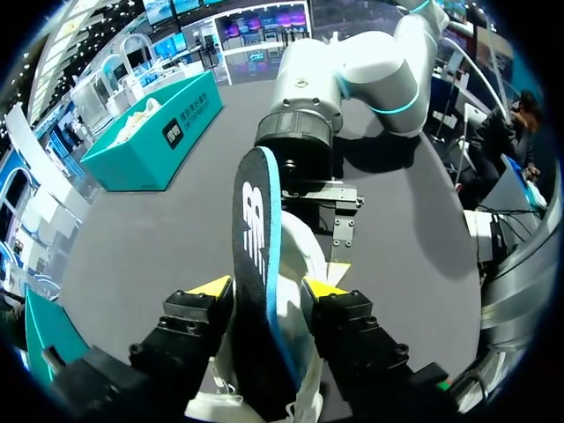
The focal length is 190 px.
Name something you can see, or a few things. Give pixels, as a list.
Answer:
- dark blue-edged foam insole (254,239)

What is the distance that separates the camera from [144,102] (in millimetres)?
458

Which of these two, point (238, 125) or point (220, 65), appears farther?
point (220, 65)

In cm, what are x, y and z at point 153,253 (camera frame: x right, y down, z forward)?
(-20.8, 7.2, 26.4)

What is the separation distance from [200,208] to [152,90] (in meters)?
5.214

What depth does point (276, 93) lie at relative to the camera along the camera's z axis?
0.659ft

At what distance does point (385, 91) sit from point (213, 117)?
474 millimetres

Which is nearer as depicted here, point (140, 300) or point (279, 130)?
point (279, 130)

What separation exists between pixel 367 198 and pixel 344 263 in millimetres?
150

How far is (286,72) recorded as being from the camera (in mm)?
198

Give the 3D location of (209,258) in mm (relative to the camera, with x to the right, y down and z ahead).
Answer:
(-95, 68, 249)

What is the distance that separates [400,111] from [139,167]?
452mm

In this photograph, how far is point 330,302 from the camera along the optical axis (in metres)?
0.078

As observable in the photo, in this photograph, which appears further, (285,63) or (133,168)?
(133,168)

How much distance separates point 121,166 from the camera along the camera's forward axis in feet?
0.930

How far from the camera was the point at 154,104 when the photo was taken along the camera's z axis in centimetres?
42.9

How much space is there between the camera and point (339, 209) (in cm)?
17.0

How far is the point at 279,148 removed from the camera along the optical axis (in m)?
0.137
